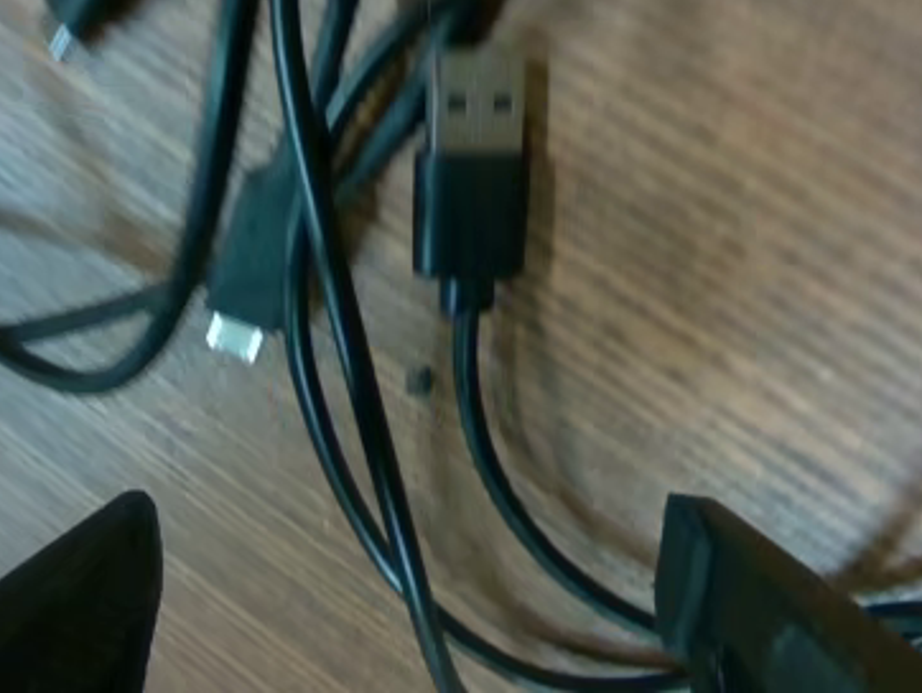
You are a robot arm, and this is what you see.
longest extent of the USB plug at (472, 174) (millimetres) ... 34
